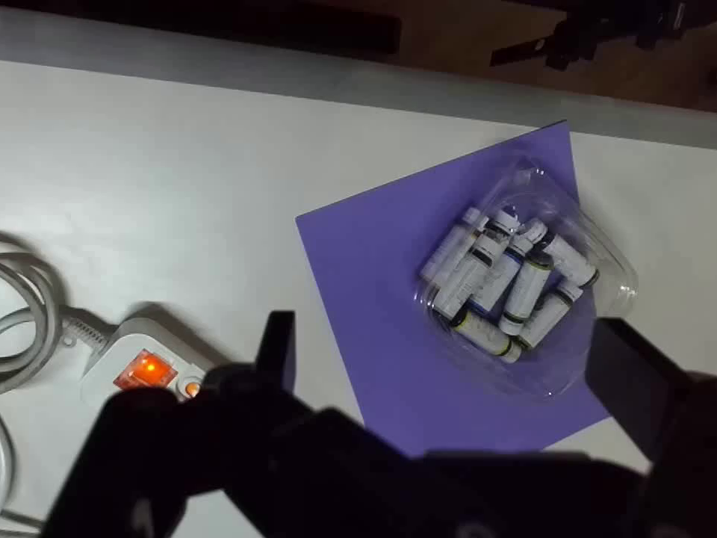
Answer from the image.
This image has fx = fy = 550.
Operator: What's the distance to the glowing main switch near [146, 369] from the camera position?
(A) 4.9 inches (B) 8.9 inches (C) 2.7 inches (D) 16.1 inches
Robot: D
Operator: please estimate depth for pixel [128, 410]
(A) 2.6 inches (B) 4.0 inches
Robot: B
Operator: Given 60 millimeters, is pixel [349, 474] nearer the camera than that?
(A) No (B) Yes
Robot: A
